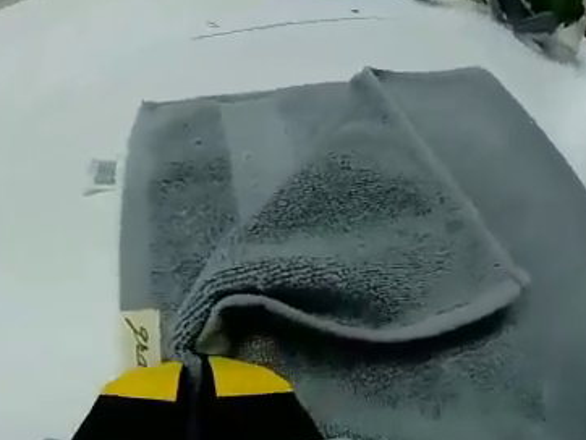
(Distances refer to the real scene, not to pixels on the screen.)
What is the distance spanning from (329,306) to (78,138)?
201mm

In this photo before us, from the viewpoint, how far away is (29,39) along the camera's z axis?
331 millimetres

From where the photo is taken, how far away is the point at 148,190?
0.175m

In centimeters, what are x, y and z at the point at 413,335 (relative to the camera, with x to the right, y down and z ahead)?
(4.9, 4.4, 12.4)

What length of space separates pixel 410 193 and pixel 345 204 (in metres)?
0.038

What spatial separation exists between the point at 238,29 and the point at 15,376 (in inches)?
14.43

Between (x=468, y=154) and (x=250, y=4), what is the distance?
35.2cm

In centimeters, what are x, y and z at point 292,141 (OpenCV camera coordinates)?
(0.0, -4.5, 19.5)

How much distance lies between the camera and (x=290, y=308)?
118mm

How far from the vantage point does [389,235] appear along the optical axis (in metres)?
0.150

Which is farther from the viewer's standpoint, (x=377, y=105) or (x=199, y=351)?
(x=377, y=105)

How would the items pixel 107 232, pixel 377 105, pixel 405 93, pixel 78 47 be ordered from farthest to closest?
pixel 78 47, pixel 405 93, pixel 377 105, pixel 107 232

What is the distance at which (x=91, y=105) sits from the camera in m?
0.226

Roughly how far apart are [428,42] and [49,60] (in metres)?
0.456

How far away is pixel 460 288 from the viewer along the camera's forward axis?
140 mm

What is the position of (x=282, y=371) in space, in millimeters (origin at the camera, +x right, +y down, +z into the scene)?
(-2, 55, 117)

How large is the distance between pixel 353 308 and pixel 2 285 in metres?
0.172

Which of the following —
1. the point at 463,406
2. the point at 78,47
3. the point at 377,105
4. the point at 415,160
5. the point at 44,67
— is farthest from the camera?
the point at 78,47

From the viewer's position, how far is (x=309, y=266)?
129 millimetres

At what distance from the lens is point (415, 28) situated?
0.395 meters

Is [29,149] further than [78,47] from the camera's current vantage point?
No

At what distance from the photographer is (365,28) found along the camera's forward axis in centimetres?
36.6

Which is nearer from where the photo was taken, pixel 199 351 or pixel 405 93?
pixel 199 351
